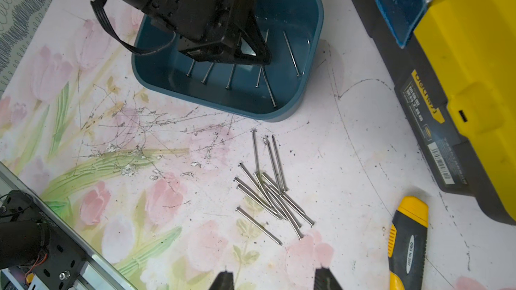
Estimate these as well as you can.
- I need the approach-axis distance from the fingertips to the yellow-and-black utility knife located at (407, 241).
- approx. 0.125 metres
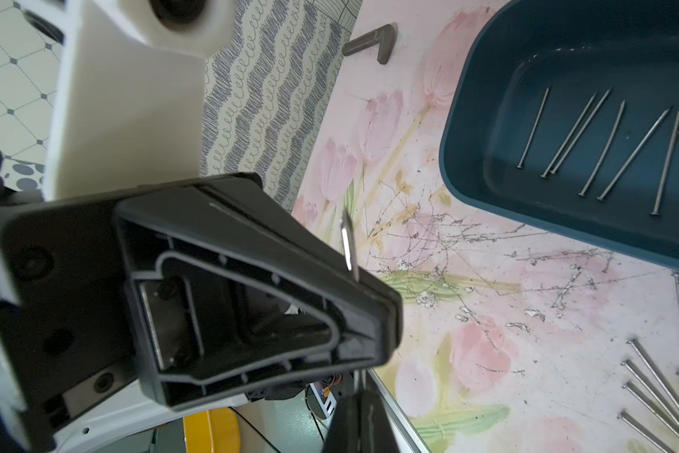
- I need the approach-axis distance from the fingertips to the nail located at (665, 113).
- approx. 0.176 metres
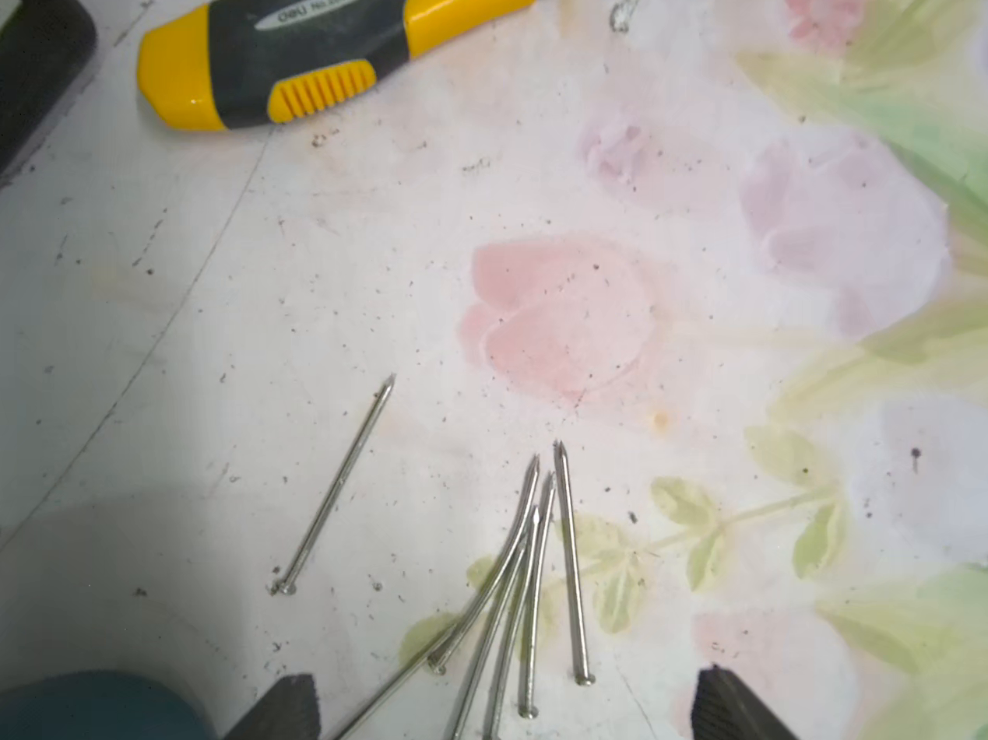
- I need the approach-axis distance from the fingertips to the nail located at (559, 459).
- approx. 0.090 metres
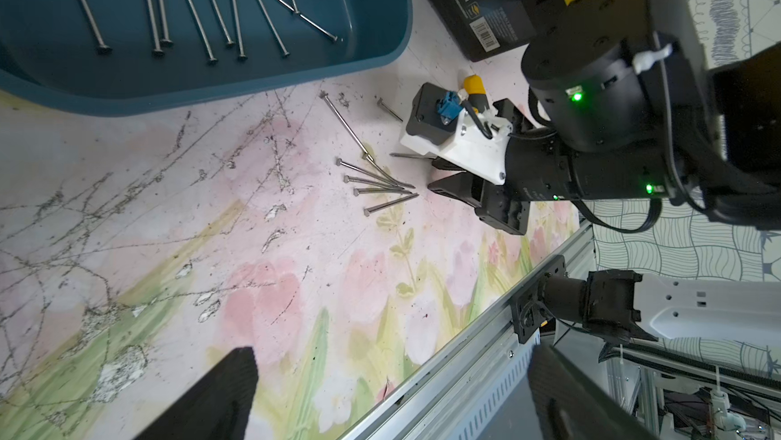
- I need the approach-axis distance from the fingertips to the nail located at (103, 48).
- approx. 0.118 metres
